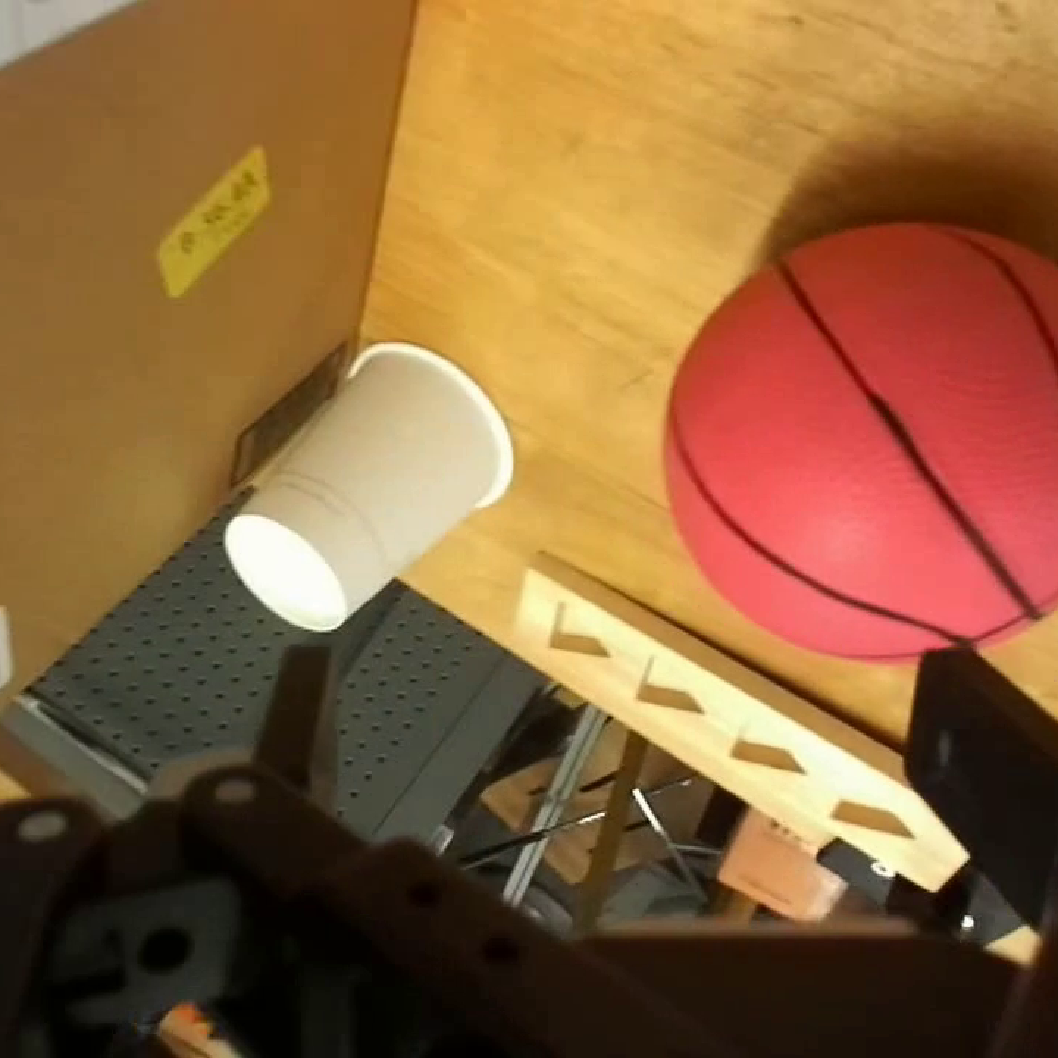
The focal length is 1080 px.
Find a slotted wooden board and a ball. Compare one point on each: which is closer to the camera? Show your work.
Slotted wooden board: at (794, 761), depth: about 47.1 cm
Ball: at (905, 409), depth: about 24.9 cm
Comparison: 24.9 < 47.1
Closer: ball
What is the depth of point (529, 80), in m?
0.359
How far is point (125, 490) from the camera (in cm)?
37.4
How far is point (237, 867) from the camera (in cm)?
10.6
